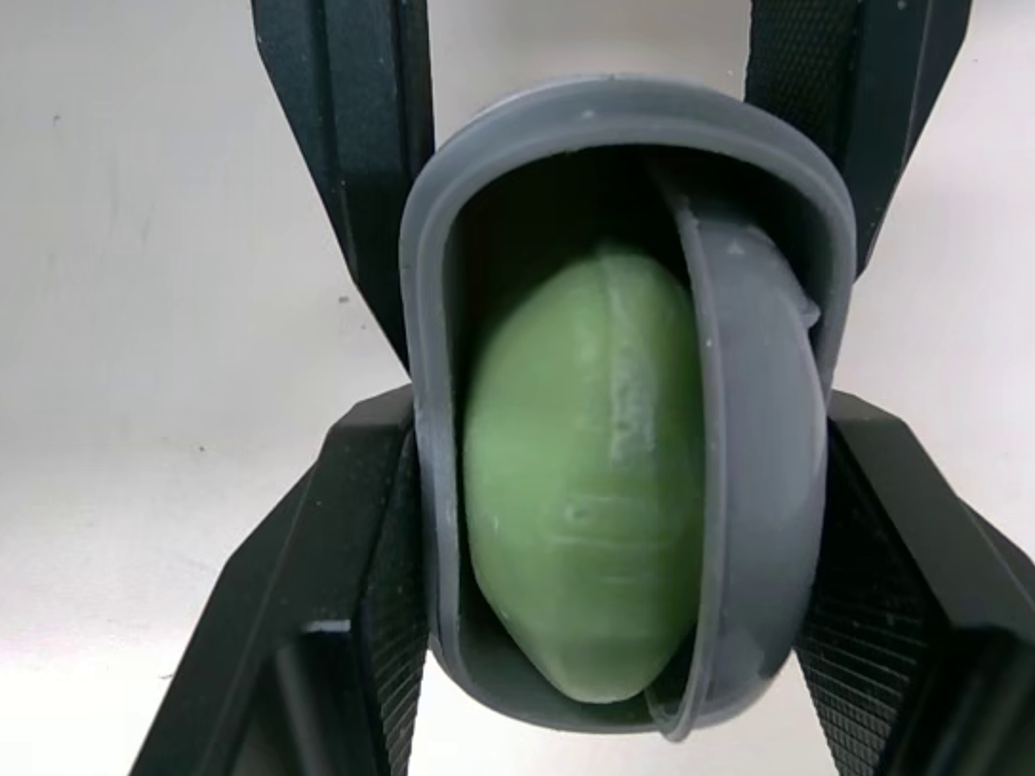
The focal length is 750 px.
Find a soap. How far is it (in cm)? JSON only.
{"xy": [582, 431], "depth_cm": 5.8}
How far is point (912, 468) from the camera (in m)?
0.067
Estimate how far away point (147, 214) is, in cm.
14.0
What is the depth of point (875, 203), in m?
0.076
